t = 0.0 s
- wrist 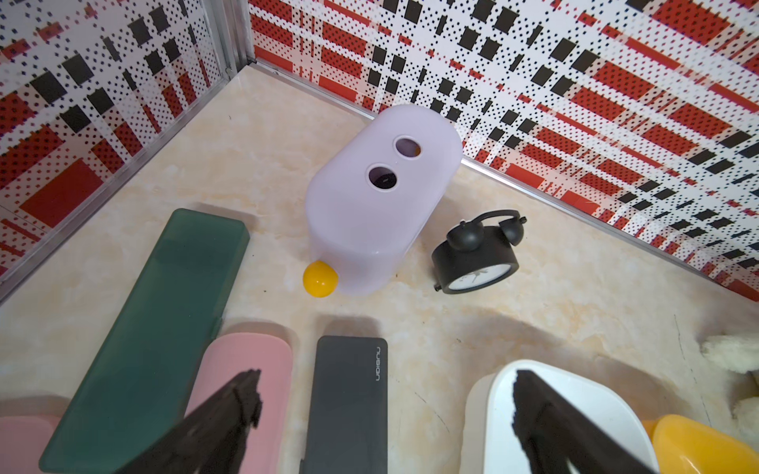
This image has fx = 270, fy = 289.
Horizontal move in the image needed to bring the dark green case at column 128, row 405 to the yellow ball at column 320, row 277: right.
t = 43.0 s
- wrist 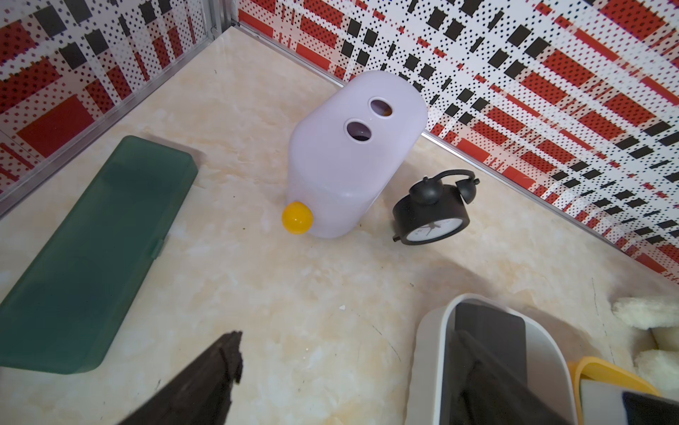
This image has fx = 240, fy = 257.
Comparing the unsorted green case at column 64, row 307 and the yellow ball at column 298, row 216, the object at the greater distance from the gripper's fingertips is the unsorted green case.
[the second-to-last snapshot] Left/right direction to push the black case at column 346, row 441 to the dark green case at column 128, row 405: left.
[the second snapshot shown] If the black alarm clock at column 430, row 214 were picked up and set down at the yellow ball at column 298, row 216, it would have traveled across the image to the left.
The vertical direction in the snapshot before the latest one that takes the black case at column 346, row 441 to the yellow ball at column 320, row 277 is up.
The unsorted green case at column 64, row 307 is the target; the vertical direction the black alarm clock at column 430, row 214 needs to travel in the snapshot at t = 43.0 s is down.
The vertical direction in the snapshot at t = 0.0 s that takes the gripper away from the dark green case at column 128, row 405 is up.
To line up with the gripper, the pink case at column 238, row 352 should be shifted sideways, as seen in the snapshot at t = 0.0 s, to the right.
